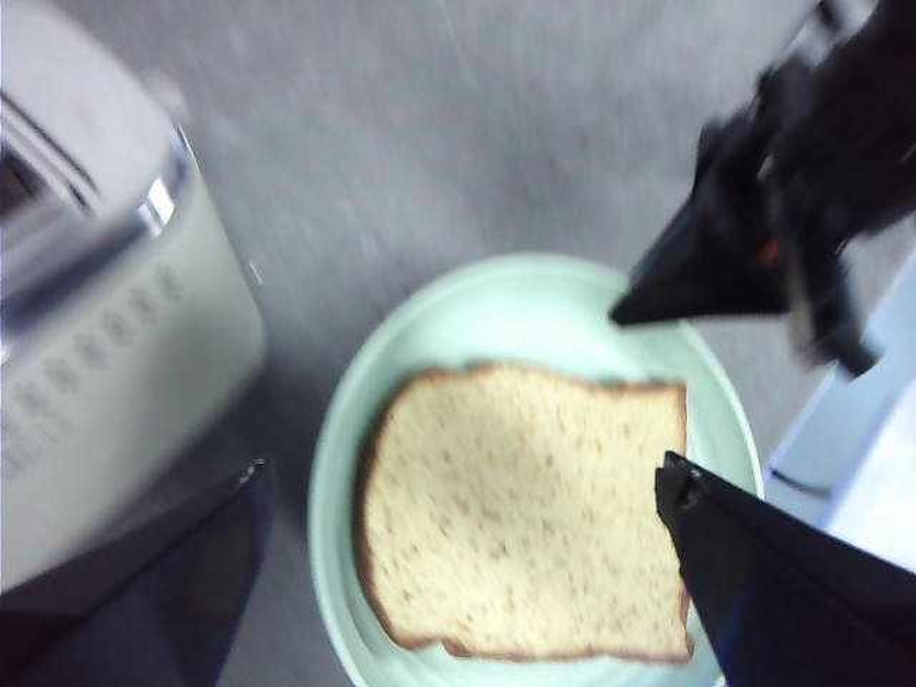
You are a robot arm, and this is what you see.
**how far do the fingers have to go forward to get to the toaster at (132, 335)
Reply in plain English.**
Ignoring sideways offset, the toaster at (132, 335) is ahead of the fingertips along the gripper's pointing direction by 14.3 cm.

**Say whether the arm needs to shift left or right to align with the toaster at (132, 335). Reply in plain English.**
Relative to my fingers, the toaster at (132, 335) is on my left.

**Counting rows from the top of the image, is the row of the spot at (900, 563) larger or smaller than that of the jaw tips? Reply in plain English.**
The row number is larger for the spot at (900, 563).

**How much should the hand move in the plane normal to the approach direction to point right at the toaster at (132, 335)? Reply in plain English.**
To line the gripper up with the toaster at (132, 335) in its own frame, it should move 14.1 cm left and 2.1 cm down.

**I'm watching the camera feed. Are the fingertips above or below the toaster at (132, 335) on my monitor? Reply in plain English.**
In the photo, the fingertips are below the toaster at (132, 335).

